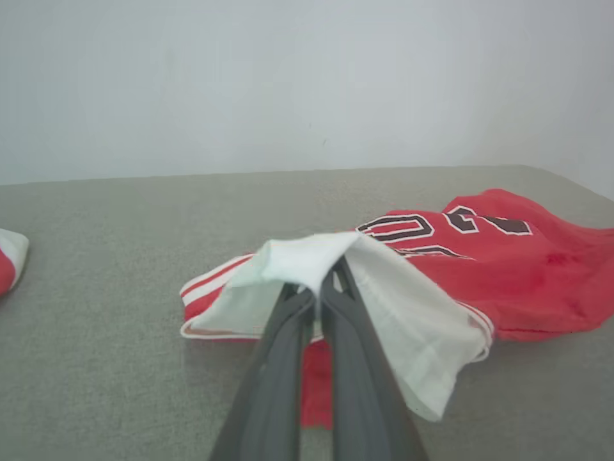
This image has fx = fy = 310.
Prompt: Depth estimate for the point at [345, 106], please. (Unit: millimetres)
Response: 628

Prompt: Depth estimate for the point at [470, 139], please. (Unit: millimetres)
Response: 757

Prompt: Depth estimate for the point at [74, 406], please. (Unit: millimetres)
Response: 167

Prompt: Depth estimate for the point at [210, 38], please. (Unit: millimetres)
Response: 509

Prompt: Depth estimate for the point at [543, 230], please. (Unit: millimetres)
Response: 315

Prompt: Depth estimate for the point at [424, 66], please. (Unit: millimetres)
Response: 635

